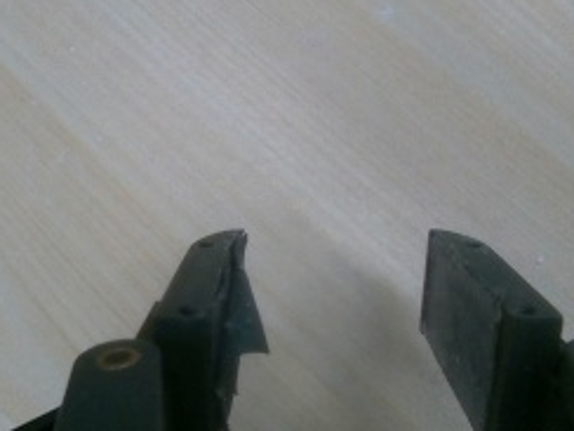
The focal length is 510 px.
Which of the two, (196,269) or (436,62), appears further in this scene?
(436,62)

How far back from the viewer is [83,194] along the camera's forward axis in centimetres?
13.7

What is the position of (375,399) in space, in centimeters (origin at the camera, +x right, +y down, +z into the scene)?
(2.2, 4.5, 12.4)

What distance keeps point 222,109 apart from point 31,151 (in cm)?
5.3

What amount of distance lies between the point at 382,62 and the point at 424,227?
0.048m

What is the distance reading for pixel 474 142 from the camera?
140mm

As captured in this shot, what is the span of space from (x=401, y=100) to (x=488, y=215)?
39 mm

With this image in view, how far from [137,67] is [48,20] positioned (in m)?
0.031

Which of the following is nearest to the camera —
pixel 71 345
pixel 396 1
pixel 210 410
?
pixel 210 410

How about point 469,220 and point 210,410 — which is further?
point 469,220

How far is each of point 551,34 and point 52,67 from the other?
14.2 cm

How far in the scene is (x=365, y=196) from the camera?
0.447 feet

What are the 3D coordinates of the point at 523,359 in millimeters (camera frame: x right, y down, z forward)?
(33, 20, 69)

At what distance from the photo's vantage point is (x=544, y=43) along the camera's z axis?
14.6 centimetres

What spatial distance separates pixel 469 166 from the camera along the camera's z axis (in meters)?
0.138

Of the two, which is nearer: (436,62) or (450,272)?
(450,272)

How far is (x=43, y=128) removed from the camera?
14.2 cm

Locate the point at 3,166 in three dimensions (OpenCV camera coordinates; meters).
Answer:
(-0.077, -0.013, 0.139)

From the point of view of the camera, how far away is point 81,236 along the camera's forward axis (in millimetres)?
134

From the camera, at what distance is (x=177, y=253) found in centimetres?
13.2

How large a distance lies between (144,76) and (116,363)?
0.101 metres

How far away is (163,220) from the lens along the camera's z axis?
0.444 feet

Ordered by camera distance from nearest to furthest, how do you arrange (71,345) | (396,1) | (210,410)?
(210,410), (71,345), (396,1)
